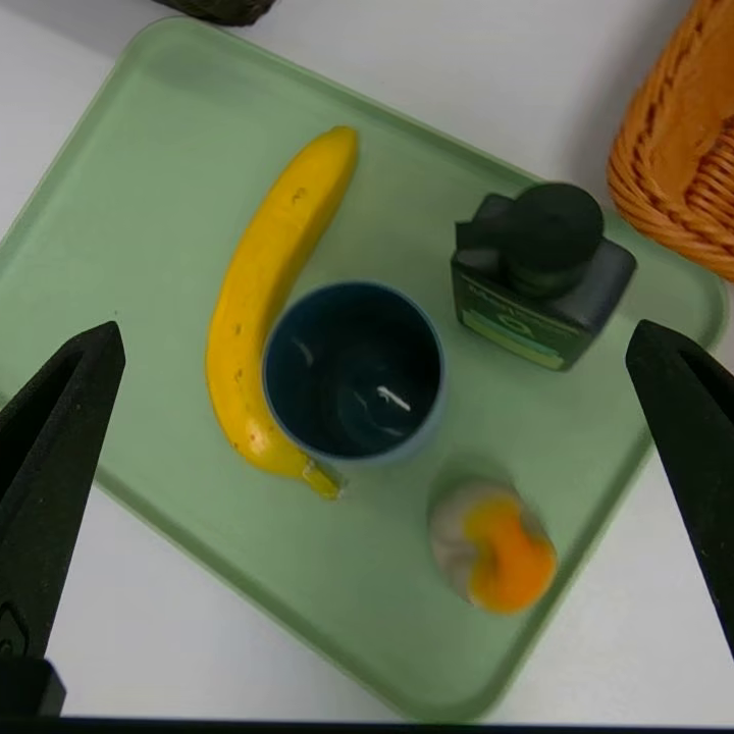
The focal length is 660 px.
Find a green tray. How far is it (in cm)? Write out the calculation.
Position in the image: (204, 113)
Edge pixels: (50, 168), (604, 524)
Apparent size = sqrt((604 - 50)**2 + (524 - 168)**2) = 659 px
True size ~ 38.3 cm
Distance from the camera = focal length * true size / apparent size = 660 * 38.3 / 659 = 38.4 cm
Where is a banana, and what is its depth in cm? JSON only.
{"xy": [299, 207], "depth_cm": 34.4}
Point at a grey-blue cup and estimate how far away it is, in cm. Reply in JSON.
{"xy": [354, 365], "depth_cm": 33.8}
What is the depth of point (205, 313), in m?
0.39
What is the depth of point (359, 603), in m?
0.34
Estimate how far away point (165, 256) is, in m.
0.40
